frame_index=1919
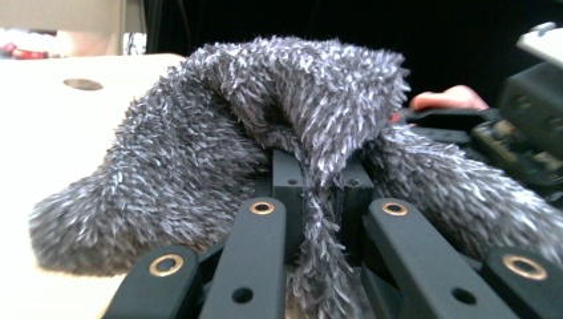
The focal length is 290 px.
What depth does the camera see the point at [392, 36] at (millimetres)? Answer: about 1041 mm
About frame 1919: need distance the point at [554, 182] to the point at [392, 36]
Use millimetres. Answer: about 1051 mm
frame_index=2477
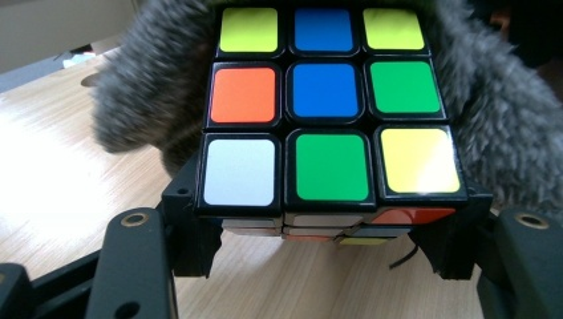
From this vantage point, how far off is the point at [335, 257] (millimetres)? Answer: about 188 mm
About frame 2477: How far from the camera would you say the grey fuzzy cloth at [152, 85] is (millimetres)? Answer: about 111 mm
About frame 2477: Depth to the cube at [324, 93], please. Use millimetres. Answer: about 78 mm
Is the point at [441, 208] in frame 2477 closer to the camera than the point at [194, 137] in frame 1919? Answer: yep
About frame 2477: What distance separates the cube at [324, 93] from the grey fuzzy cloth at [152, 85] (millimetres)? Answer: about 71 mm
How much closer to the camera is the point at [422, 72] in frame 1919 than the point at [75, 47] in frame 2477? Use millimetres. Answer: 436 mm
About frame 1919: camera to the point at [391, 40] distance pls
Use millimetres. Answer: about 1047 mm
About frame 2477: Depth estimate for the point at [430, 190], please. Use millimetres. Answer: about 68 mm
